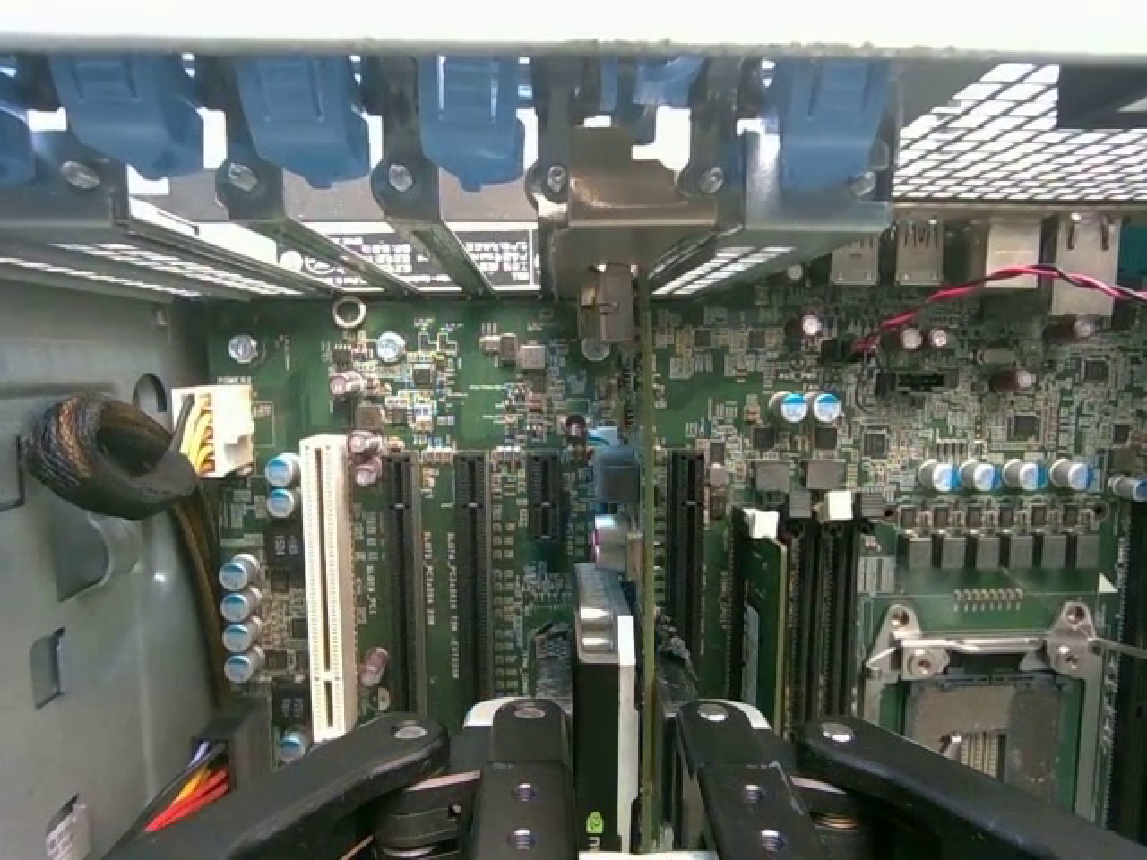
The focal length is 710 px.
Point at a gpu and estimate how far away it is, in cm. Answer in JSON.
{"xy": [606, 690], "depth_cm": 13.1}
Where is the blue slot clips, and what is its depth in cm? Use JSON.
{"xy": [465, 117], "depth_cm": 7.9}
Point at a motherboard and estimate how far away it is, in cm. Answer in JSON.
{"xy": [482, 464], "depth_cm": 20.3}
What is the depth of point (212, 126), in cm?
8.7
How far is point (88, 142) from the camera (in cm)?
8.0
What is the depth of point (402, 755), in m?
0.094
